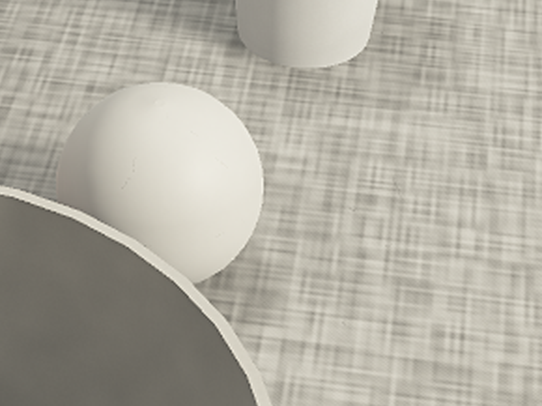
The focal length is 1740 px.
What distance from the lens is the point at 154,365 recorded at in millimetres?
429

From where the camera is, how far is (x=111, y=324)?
43.4 cm

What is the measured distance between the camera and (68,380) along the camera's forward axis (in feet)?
1.50

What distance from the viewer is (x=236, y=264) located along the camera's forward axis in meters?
0.58

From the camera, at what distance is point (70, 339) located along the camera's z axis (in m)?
0.45

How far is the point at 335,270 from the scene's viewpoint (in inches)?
22.86

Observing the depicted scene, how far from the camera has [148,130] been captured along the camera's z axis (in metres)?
0.53

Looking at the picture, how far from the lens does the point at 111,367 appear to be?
443 millimetres

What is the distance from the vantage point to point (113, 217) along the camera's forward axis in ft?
1.73
